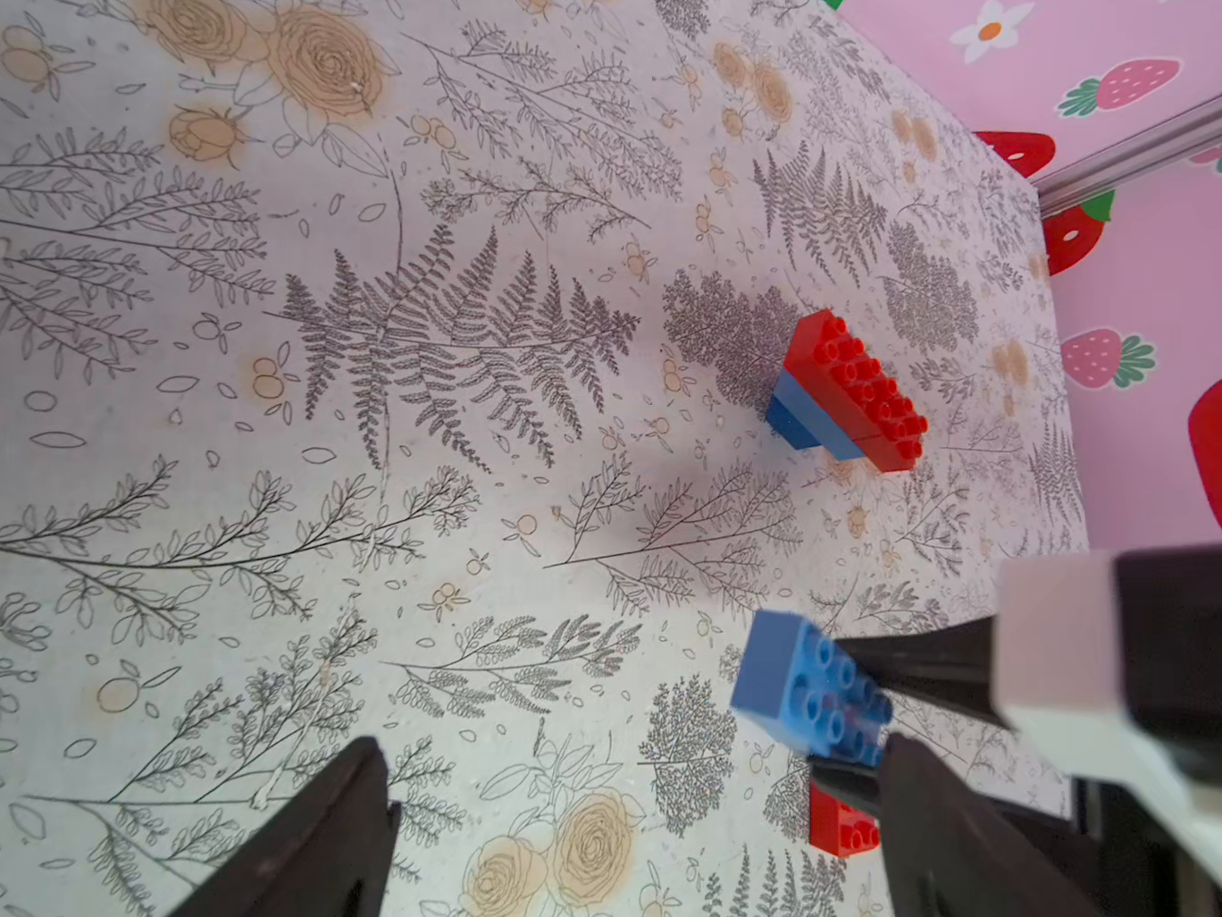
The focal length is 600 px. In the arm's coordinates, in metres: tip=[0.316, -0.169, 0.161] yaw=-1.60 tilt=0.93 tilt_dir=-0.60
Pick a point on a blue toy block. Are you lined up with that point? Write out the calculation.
Blue toy block: pixel (818, 704)
Spot straight below the gripper: (394, 670)
Error right in the image: about 0.099 m
Error up in the image: about -0.007 m
Image right, in the arm's axes = (cos(yaw), sin(yaw)) = (cos(-1.60), sin(-1.60)) = (-0.029, -1.000)
Image up, in the arm's axes = (-sin(yaw), cos(yaw)) = (1.000, -0.029)
Move = error right * image right + error up * image up = 0.099 * (-0.029, -1.000) + (-0.007) * (1.000, -0.029) = (-0.010, -0.099) m
Target = tip + move = (0.316, -0.169) + (-0.010, -0.099) = (0.306, -0.268) m
Length of the move = sqrt((-0.010)^2 + (-0.099)^2) = 0.100 m
Lined up (within 0.02 m)? 0.100 >= 0.02, so no
